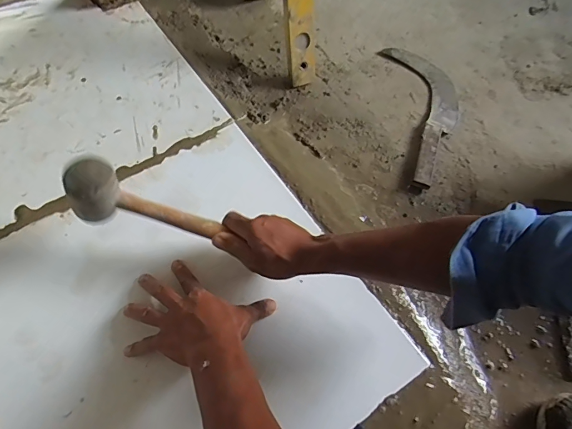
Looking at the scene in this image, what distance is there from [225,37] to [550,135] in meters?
0.682

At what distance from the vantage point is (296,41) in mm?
749

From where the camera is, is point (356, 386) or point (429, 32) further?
point (429, 32)

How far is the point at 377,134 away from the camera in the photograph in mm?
768

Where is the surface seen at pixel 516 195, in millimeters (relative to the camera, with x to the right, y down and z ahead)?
(407, -34, 720)

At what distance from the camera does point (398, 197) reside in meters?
0.707

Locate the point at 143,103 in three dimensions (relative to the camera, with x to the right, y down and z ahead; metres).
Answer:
(-0.254, -0.199, 0.723)

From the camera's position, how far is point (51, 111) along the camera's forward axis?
0.693 m

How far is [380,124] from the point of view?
30.78 inches

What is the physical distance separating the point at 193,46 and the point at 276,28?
0.193m

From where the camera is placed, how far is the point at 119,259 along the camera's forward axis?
23.02 inches

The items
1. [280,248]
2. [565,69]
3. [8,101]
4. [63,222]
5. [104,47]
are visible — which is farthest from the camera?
[565,69]

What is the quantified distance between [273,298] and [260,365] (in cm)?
9.2

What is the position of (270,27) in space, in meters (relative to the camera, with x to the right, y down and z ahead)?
(-0.034, -0.410, 0.891)

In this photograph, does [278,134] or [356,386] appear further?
[278,134]

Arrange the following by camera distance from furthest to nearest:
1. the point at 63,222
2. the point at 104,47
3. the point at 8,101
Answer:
the point at 104,47, the point at 8,101, the point at 63,222

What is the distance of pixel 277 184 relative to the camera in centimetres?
66.4

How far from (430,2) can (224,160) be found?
0.644m

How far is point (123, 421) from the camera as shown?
49.0 centimetres

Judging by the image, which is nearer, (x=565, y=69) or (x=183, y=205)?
(x=183, y=205)

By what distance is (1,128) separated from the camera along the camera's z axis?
671 millimetres

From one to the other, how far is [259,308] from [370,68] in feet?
1.890

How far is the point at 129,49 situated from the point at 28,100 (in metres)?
0.204
